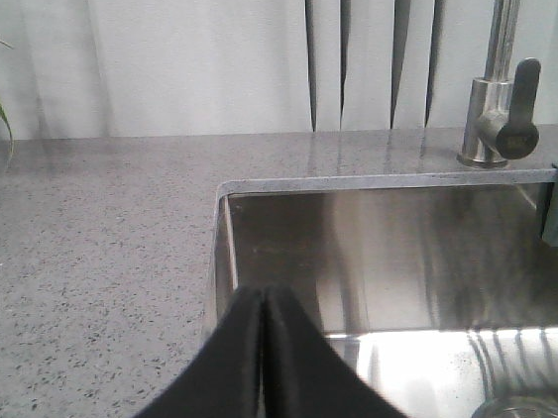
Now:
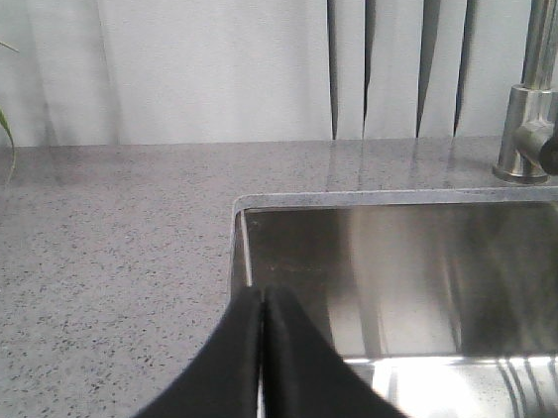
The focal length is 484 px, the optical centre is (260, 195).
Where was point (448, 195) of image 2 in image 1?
[416, 180]
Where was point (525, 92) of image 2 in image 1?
[485, 84]
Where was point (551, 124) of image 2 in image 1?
[507, 112]
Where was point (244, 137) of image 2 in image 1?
[229, 130]
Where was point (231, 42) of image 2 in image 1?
[215, 39]
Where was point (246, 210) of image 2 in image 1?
[229, 195]
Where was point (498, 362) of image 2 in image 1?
[468, 335]
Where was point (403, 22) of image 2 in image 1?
[377, 20]
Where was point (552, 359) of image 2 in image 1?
[517, 331]
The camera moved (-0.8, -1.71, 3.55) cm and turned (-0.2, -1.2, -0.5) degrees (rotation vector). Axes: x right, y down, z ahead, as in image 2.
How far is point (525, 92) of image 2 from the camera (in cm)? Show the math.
Same point in image 1: (485, 84)
Lens distortion: small
Corrected for the turn = (485, 84) rotated by (0.2, 1.2, 0.5) degrees = (499, 83)
Shift in x = 499 - 525 = -26 px
Pixels from centre = 499 - 260 = 239 px
Depth = (focal length * move right - pixels from centre * move ahead) / shift = (484 * (-0.8) - 239 * 3.55) / (-26) = (-387.2 - 848.45) / (-26) = -1235.65 / (-26) = 47.5 cm
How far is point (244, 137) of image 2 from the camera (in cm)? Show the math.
Same point in image 1: (229, 130)
Lens distortion: small
Corrected for the turn = (229, 130) rotated by (0.2, 1.2, 0.5) degrees = (240, 128)
Shift in y = 128 - 137 = -9 px, too small to triangulate
Depth by eye ≈ 64.3 cm
